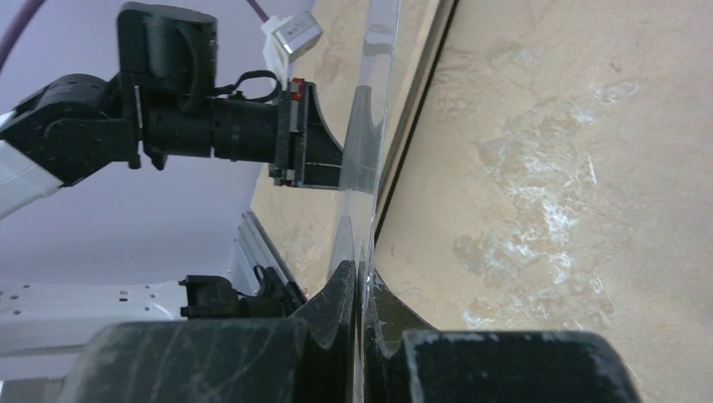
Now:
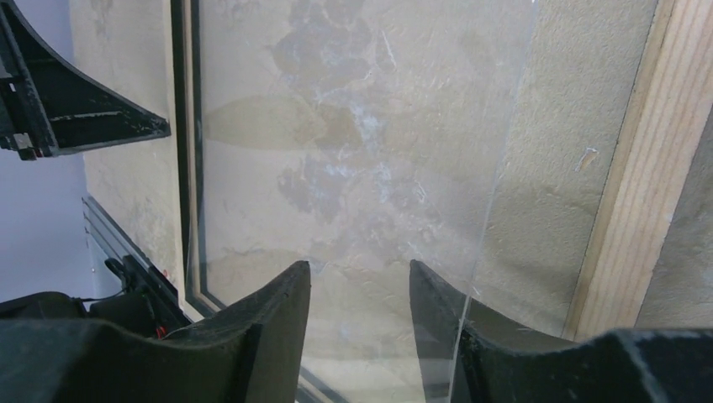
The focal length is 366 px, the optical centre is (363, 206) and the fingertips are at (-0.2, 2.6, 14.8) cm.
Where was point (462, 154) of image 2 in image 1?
[646, 263]
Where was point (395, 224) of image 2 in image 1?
[565, 304]
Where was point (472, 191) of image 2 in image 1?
[651, 295]
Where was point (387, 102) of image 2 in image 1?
[581, 208]
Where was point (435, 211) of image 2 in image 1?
[609, 302]
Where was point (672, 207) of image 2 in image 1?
out of view
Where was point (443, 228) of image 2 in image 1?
[614, 318]
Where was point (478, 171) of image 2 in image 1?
[660, 280]
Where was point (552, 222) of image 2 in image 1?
out of view
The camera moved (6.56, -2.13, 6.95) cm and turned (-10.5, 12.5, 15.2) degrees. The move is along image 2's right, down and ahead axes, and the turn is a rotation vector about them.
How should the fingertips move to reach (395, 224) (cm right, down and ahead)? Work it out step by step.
Match in image 1: (565, 304)
Lens distortion: small
Without the rotation = (565, 304) rotated by (10.5, -12.5, -15.2) degrees = (476, 190)
Disparity in x = 476 - 395 = 81 px
Pixels from centre = 476 - 363 = 113 px
Depth = (focal length * move right - pixels from centre * move ahead) / disparity = (366 * 6.56 - 113 * 6.95) / 81 = (2400.96 - 785.35) / 81 = 1615.61 / 81 = 19.9 cm
Right of the camera = (x - centre x) * depth / focal length = (395 - 363) * 19.9 / 366 = 1.7 cm
Down from the camera = (y - centre y) * depth / focal length = (224 - 206) * 19.9 / 366 = 1.0 cm
Offset = (right, down, depth) - fingertips = (1.7, 1.0, 19.9) - (-0.2, 2.6, 14.8) = (1.9, -1.6, 5.1) cm
Would the fingertips close on that exact spot? no
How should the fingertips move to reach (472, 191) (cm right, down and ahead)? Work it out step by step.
Match in image 1: (651, 295)
Lens distortion: small
Without the rotation = (651, 295) rotated by (10.5, -12.5, -15.2) degrees = (541, 162)
Disparity in x = 541 - 472 = 69 px
Pixels from centre = 541 - 363 = 178 px
Depth = (focal length * move right - pixels from centre * move ahead) / disparity = (366 * 6.56 - 178 * 6.95) / 69 = (2400.96 - 1237.1) / 69 = 1163.86 / 69 = 16.9 cm
Right of the camera = (x - centre x) * depth / focal length = (472 - 363) * 16.9 / 366 = 5.0 cm
Down from the camera = (y - centre y) * depth / focal length = (191 - 206) * 16.9 / 366 = -0.7 cm
Offset = (right, down, depth) - fingertips = (5.0, -0.7, 16.9) - (-0.2, 2.6, 14.8) = (5.2, -3.3, 2.1) cm
Would the fingertips close on that exact spot? no
